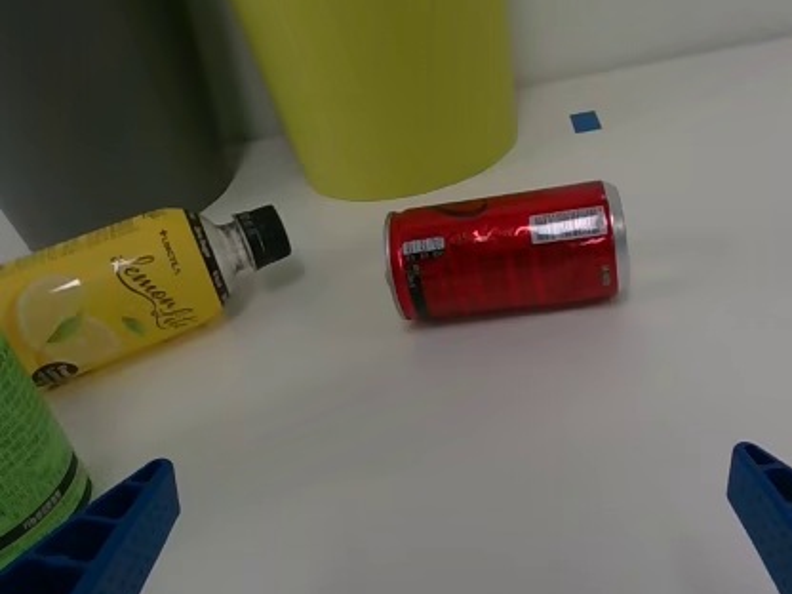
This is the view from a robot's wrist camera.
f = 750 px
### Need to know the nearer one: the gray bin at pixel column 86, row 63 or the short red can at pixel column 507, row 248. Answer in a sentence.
Checking the gray bin at pixel column 86, row 63 against the short red can at pixel column 507, row 248, the one with less depth is the short red can.

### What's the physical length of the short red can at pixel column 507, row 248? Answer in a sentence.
The actual length of the short red can at pixel column 507, row 248 is close to 10.4 centimeters.

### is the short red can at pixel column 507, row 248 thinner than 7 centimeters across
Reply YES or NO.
YES

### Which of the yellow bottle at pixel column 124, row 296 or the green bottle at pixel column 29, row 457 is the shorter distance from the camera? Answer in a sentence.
Of the yellow bottle at pixel column 124, row 296 and the green bottle at pixel column 29, row 457, nearest the camera position is the green bottle.

